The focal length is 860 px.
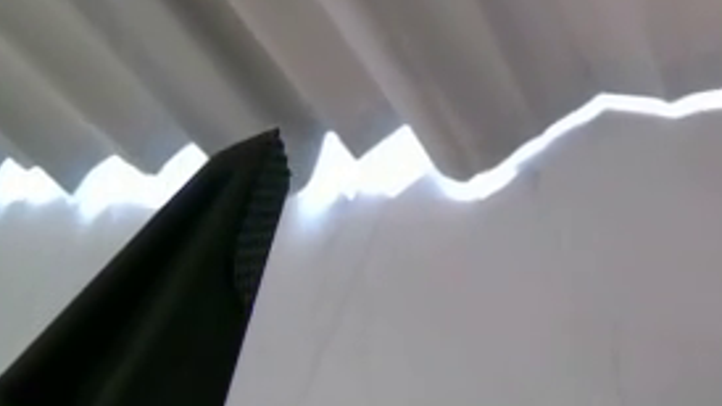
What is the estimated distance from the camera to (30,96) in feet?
5.358

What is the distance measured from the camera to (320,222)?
155.4 centimetres

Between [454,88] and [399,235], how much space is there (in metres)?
0.268

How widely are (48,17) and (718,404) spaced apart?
3.709 ft

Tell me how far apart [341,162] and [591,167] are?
1.545 ft

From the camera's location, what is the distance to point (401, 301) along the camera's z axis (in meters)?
1.375

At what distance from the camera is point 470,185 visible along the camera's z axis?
4.726ft

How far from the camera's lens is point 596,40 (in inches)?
51.38

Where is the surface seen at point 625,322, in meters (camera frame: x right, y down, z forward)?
(0.370, 0.170, 1.161)

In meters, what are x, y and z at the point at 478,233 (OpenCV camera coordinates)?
(0.191, 0.050, 1.380)

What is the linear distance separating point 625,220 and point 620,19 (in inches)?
12.09

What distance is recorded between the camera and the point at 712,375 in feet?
3.446

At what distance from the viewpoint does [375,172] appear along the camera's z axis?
1.554 m

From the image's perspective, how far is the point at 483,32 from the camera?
1298 millimetres

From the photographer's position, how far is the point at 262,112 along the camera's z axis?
1.459 m

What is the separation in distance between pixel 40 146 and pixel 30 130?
0.044 metres

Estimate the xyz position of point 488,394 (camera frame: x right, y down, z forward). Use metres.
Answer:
(0.181, 0.269, 1.203)

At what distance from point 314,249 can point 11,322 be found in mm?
633
